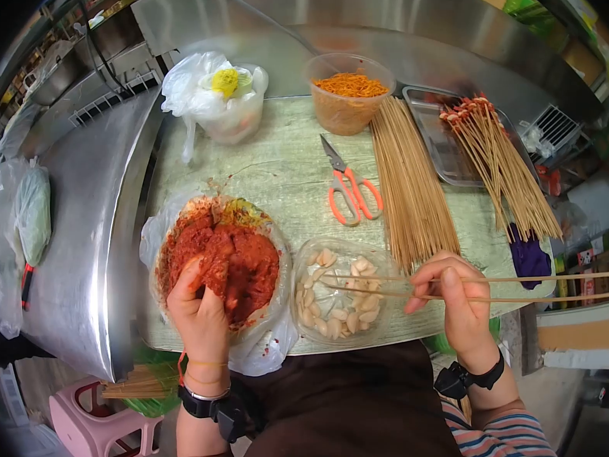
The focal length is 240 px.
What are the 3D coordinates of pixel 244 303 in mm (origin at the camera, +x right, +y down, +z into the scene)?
(-83, 101, 306)

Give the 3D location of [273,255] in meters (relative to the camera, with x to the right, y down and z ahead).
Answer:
(-0.042, 0.035, 0.313)

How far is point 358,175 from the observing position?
42.6 cm

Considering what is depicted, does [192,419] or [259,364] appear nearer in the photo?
[192,419]

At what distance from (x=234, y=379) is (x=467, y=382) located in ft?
1.344

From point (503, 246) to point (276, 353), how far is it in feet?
1.645

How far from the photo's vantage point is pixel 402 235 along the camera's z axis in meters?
0.386

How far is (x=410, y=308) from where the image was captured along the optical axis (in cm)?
21.8

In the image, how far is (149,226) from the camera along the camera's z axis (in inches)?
14.14

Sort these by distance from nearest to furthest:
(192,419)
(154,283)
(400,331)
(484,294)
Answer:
(484,294), (192,419), (154,283), (400,331)

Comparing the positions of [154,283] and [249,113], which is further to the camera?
[249,113]

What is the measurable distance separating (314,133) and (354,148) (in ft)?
0.291

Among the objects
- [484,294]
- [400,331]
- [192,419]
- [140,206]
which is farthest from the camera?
[140,206]

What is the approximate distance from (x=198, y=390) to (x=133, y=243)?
0.283m

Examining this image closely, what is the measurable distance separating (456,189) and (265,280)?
1.382 ft

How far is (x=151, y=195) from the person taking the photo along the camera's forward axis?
1.426ft

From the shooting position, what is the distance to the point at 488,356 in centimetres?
17.7

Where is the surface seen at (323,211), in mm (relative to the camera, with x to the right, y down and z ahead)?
(33, -29, 409)

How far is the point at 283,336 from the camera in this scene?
12.57 inches

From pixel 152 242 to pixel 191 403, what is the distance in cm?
27.3

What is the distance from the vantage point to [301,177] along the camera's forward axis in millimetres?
432

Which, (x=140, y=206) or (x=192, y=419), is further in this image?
(x=140, y=206)

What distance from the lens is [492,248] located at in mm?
382
